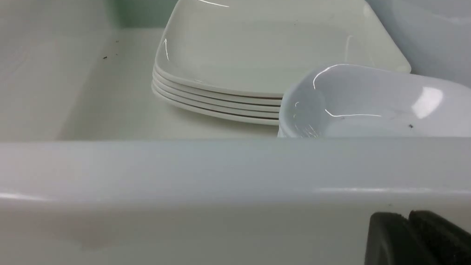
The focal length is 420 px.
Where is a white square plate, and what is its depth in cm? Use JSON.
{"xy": [266, 43], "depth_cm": 47.9}
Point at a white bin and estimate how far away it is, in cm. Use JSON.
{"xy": [173, 169], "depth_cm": 12.9}
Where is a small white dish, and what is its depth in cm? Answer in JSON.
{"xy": [387, 104], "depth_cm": 29.5}
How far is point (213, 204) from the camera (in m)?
0.122
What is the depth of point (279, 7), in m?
0.534
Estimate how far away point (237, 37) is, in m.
0.486
